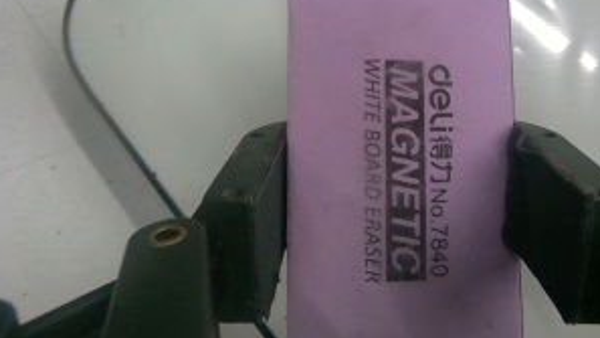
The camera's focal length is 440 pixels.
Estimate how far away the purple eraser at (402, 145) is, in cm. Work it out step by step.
Real size: about 4.4 cm
Endpoints: (289, 145), (506, 145)
Size in the image = 506 - 289 = 217 px
Depth = focal length * real size / size in the image = 440 * 4.4 / 217 = 8.9 cm
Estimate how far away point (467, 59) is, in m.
0.089
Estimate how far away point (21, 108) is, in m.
0.180
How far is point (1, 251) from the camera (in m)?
0.146
